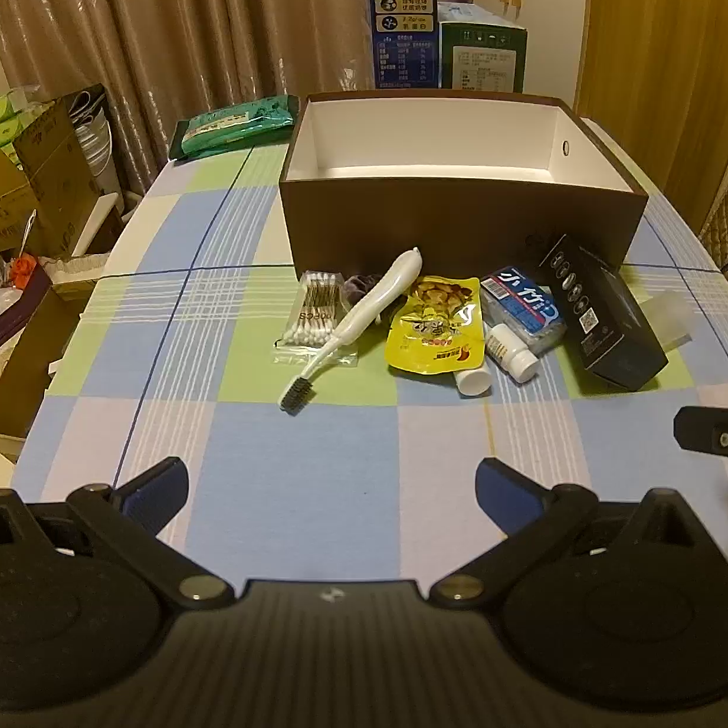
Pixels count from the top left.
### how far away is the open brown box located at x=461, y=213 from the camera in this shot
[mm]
353 millimetres.

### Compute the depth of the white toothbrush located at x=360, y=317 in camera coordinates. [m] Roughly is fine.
0.35 metres.

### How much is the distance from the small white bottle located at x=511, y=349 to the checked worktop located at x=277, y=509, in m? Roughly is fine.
0.22 metres.

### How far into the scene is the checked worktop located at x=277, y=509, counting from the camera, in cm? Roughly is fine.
29 centimetres.

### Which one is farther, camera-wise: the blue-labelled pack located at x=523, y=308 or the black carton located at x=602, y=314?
The blue-labelled pack.

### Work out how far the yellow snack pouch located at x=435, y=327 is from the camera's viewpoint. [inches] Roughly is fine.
14 inches.

